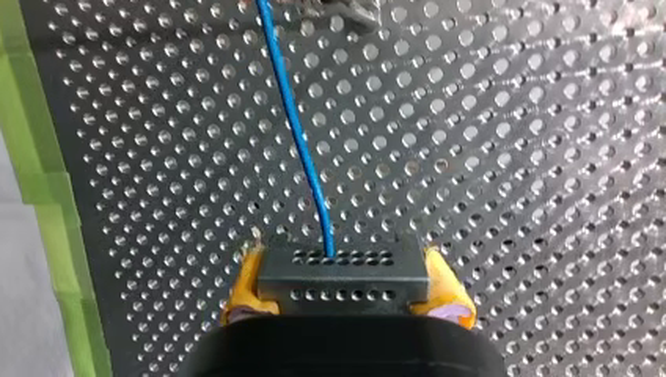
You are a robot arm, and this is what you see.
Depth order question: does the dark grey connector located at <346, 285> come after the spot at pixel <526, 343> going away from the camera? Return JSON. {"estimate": false}
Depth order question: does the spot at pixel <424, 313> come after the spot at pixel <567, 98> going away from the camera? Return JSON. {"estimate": false}
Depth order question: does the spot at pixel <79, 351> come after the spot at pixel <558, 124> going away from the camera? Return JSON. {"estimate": true}
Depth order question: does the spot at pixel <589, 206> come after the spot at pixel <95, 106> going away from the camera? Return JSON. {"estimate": false}
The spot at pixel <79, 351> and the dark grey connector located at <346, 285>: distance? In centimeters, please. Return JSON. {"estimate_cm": 41.5}
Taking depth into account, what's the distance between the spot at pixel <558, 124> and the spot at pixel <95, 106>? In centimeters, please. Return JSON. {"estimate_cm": 32.9}
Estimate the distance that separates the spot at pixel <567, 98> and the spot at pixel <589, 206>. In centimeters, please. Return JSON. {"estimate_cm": 7.2}
